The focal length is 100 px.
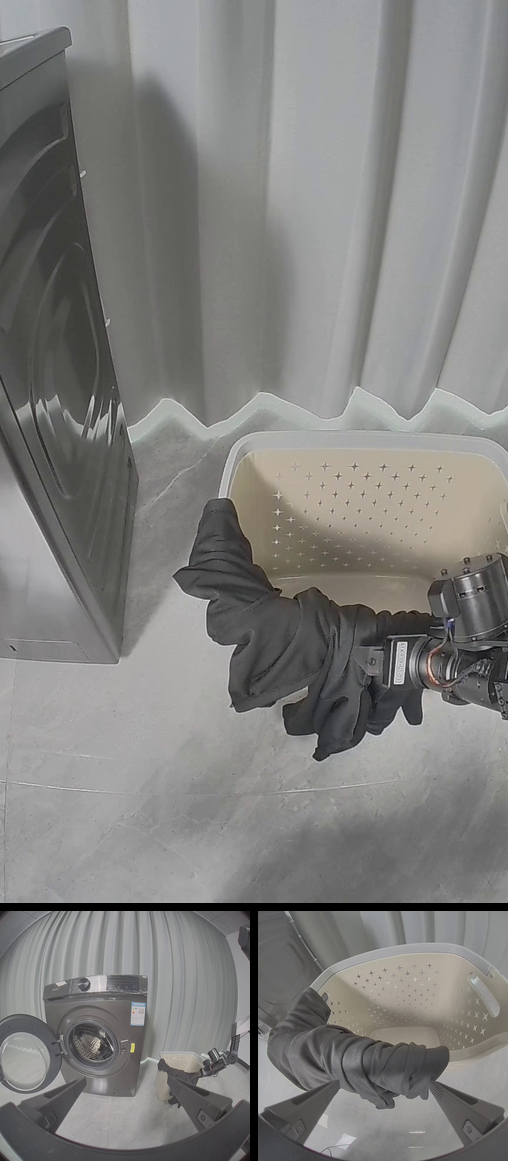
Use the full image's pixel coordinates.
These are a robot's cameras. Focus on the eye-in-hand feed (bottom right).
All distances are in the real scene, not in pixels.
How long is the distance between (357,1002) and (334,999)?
0.092m

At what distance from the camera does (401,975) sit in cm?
24.3

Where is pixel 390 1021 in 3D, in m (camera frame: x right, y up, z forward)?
(0.034, 0.069, 0.448)

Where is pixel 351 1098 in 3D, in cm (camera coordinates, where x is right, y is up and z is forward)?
(-13.7, -27.7, 37.8)

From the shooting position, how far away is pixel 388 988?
291 millimetres

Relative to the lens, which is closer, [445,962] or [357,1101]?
[445,962]

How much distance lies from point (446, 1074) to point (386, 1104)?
0.931ft

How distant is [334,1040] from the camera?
0.376 feet

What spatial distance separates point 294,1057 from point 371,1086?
4.02 inches

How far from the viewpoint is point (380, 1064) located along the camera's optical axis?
99 mm

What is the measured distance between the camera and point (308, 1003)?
17.5 cm

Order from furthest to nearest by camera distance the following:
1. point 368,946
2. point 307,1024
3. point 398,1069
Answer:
point 368,946
point 307,1024
point 398,1069

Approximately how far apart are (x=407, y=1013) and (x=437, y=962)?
0.729ft

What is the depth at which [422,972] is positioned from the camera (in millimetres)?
225

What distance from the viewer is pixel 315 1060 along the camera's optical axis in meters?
0.100

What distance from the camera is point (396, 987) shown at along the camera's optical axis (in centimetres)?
28.3

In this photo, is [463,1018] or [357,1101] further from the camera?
[357,1101]
